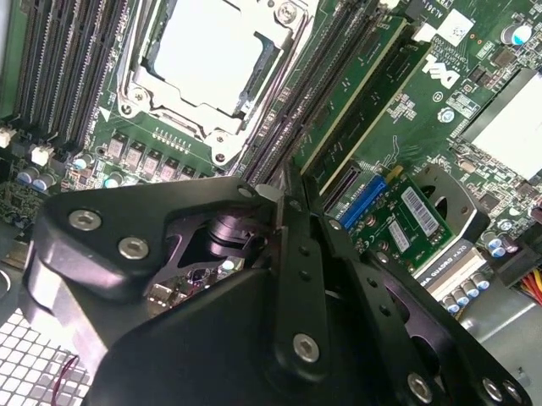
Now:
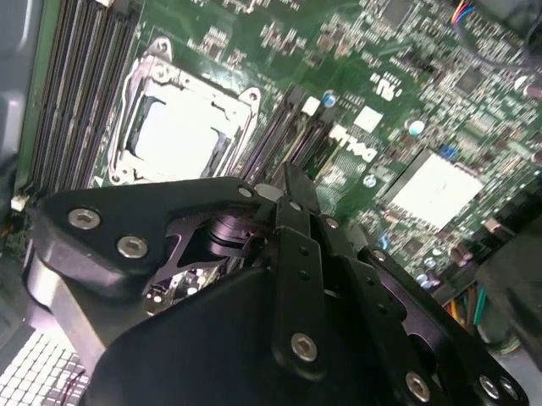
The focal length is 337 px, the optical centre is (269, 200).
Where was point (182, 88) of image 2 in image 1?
out of view
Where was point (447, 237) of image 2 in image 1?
[530, 192]
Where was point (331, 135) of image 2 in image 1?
[416, 38]
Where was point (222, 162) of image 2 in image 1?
[264, 86]
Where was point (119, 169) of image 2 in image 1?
[132, 95]
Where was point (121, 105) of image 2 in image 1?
[136, 5]
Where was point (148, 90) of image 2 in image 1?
out of view
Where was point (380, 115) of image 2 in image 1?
[471, 22]
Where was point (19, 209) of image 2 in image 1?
[3, 145]
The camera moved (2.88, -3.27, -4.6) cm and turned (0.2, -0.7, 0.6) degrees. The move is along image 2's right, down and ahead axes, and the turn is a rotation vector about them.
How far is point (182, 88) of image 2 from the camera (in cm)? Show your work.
In image 1: out of view, so can't triangulate
Estimated depth ≈ 19.0 cm
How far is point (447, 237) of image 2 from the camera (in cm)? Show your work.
In image 1: (530, 192)
Lens distortion: small
With the camera's turn undone = (530, 192) rotated by (-0.2, 0.7, -0.6) degrees = (537, 190)
Shift in x = 537 − 447 = 90 px
Pixels from centre = 537 − 269 = 268 px
Depth = (focal length × move right − pixels from centre × move ahead) ÷ shift = (337 × 2.88 − 268 × (-4.6)) ÷ 90 = (970.56 − (-1232.8)) ÷ 90 = 2203.36 ÷ 90 = 24.5 cm
